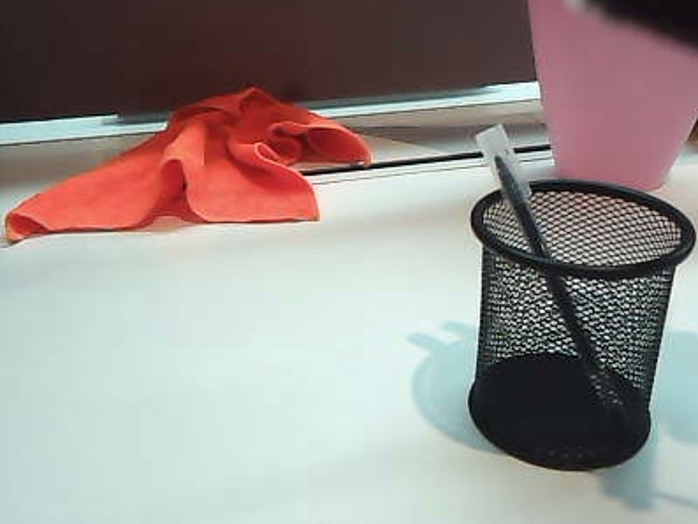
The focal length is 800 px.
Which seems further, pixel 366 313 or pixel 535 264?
pixel 366 313

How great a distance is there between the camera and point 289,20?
682mm

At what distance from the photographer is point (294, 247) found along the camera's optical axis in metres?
0.518

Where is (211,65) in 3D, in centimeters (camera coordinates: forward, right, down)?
(68.6, -11.5, -16.6)

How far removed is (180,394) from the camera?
1.260ft

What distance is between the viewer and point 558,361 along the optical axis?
31.4 cm

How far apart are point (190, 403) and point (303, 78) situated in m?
0.405

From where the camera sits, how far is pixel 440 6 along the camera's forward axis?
0.707 metres

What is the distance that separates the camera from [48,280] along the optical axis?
1.588 ft

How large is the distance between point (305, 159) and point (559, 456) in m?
0.376

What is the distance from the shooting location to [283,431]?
0.358 m

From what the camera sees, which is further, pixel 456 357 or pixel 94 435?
pixel 456 357

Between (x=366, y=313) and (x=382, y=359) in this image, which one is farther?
(x=366, y=313)

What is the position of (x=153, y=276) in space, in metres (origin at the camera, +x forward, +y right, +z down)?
(0.486, -0.116, 0.009)

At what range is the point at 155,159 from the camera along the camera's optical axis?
0.585 meters

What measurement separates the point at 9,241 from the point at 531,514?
380mm

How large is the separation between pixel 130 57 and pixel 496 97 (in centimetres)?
34.2

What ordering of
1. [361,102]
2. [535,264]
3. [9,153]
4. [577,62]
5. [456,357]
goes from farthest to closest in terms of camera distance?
[361,102]
[9,153]
[577,62]
[456,357]
[535,264]

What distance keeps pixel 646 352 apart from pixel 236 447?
0.581ft

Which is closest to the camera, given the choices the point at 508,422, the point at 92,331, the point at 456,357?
the point at 508,422

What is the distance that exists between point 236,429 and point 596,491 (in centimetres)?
15.7

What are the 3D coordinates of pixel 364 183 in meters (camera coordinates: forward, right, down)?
(0.610, 0.012, -0.060)

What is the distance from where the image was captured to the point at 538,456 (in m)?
0.330
